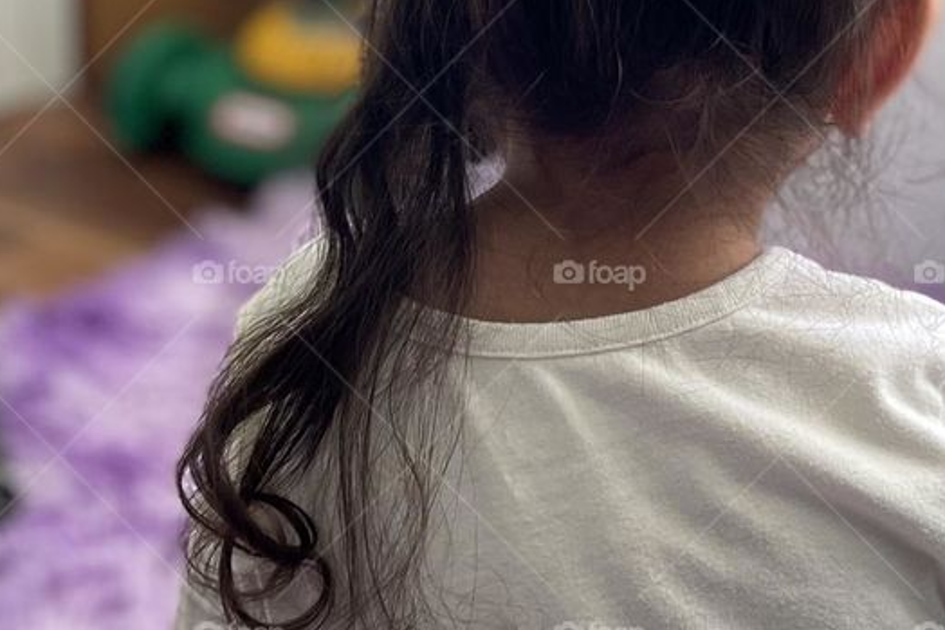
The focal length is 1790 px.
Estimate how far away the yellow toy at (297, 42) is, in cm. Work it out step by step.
Endpoints: (232, 48), (363, 48)
Actual size ≈ 12.6 cm
Size in pixels = 363 − 232 = 131 px
Distance from the camera = focal length × actual size ÷ size in pixels = 1790 × 12.6 ÷ 131 = 172.2 cm
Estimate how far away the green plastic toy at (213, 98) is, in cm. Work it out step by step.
Endpoints: (109, 67), (325, 142)
Actual size ≈ 21.7 cm
Size in pixels = √((325 − 109)² + (142 − 67)²) = 229 px
Distance from the camera = focal length × actual size ÷ size in pixels = 1790 × 21.7 ÷ 229 = 169.6 cm
